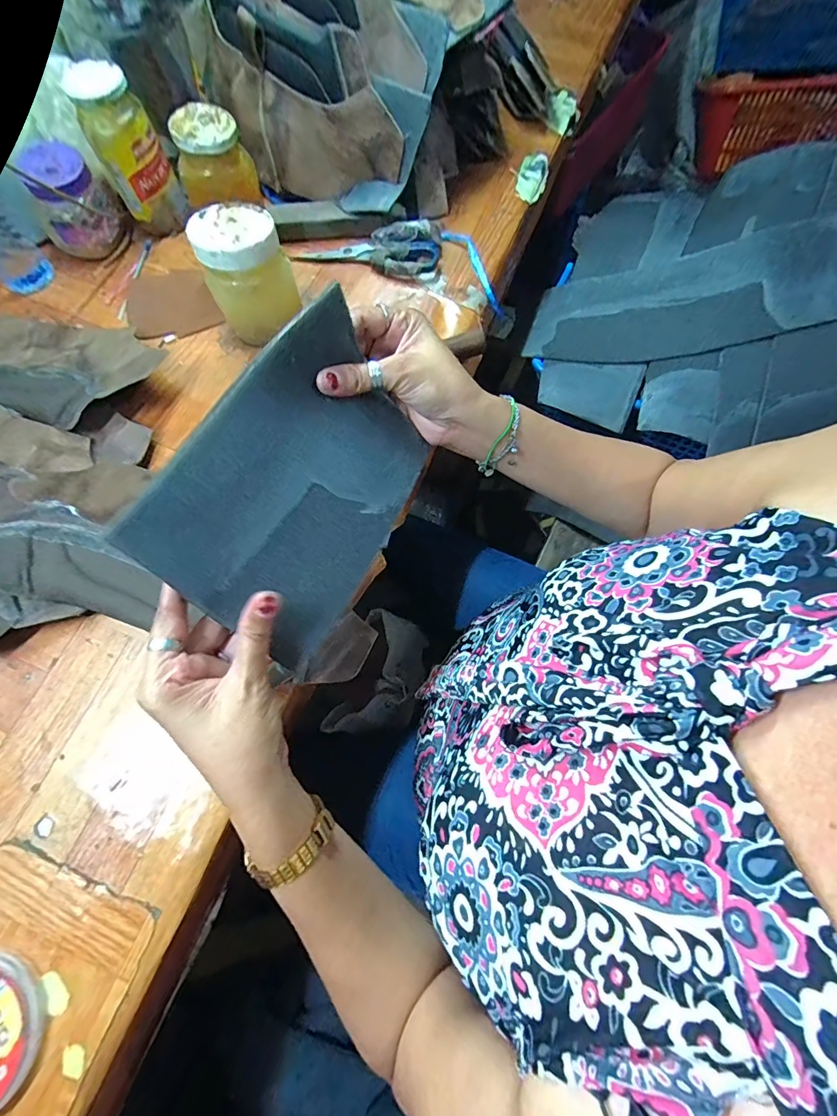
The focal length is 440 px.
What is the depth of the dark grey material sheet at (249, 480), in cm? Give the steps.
Opposite edges: (340, 286), (116, 549)
Actual span ≈ 22.6 cm
Apparent span = √((340 - 116)² + (549 - 286)²) = 345 px
Depth = focal length × actual span / apparent span = 440 × 22.6 / 345 = 28.8 cm
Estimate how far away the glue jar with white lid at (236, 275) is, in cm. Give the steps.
Opposite edges: (211, 205), (268, 342)
Actual span ≈ 15.5 cm
Apparent span = √((268 - 211)² + (342 - 205)²) = 148 px
Depth = focal length × actual span / apparent span = 440 × 15.5 / 148 = 46.1 cm
